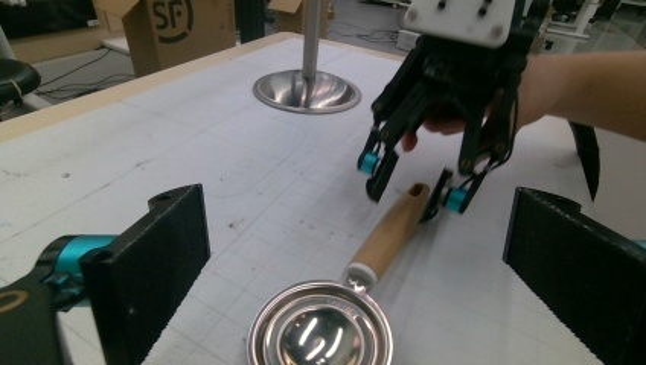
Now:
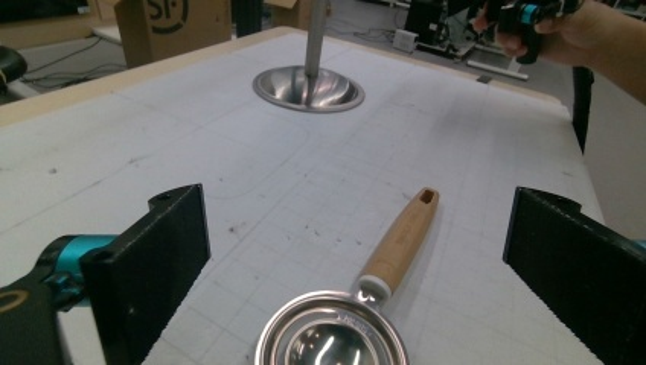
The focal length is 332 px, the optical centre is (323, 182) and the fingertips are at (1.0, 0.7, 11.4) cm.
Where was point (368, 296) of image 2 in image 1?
[355, 283]
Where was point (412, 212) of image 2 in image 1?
[400, 204]
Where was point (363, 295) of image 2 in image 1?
[351, 282]
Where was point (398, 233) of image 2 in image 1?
[386, 224]
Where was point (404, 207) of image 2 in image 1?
[395, 201]
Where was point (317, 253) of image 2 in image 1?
[311, 245]
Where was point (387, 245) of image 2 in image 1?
[375, 235]
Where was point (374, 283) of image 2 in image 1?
[360, 270]
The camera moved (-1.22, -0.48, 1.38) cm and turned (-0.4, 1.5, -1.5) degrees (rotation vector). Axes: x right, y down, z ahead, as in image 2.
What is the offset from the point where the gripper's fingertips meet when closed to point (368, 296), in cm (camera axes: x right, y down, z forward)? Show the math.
Same point in image 1: (355, 283)
Lens distortion: small
Corrected for the turn = (355, 283) rotated by (0.4, -1.5, 1.5) degrees = (344, 281)
Disparity in x = 344 − 368 = -24 px
Pixels from centre = 344 − 323 = 21 px
Depth = (focal length × move right − pixels from centre × move ahead) ÷ disparity = (332 × (-1.22) − 21 × 1.38) ÷ (-24) = (-405.04 − 28.98) ÷ (-24) = -434.02 ÷ (-24) = 18.1 cm
Right of the camera = (x − centre x) × depth ÷ focal length = (368 − 323) × 18.1 ÷ 332 = 2.5 cm
Down from the camera = (y − centre y) × depth ÷ focal length = (296 − 182) × 18.1 ÷ 332 = 6.2 cm
From the fingertips = (right, down, depth) − fingertips = (2.5, 6.2, 18.1) − (1.0, 0.7, 11.4) = (1.5, 5.5, 6.7) cm
Between the fingers? no
